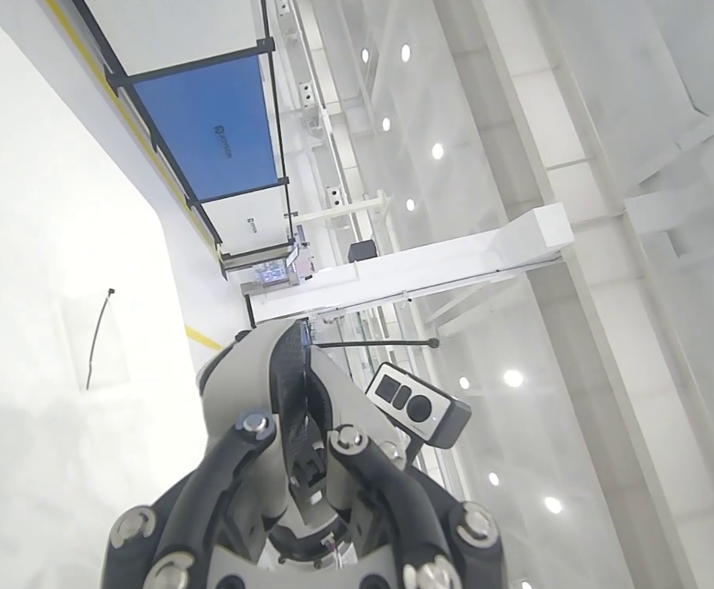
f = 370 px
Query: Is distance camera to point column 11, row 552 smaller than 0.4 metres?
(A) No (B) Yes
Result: B
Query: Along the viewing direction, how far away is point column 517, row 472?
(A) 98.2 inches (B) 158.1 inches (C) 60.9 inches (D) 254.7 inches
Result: B
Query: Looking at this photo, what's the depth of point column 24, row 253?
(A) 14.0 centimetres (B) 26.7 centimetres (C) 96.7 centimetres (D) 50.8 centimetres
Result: B
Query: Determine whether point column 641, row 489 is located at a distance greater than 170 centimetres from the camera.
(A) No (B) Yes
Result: B
